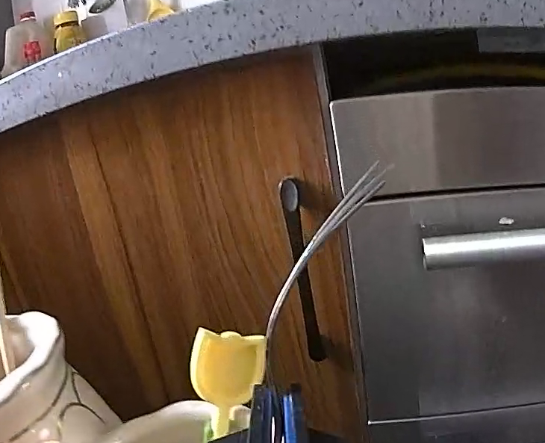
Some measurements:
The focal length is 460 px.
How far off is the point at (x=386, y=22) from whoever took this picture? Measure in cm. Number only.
27.2
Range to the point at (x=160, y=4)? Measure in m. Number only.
0.839
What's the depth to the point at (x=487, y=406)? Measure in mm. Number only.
374
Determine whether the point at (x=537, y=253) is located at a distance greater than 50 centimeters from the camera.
no
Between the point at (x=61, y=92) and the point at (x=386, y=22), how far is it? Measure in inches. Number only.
9.5
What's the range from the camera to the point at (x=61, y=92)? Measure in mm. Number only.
322
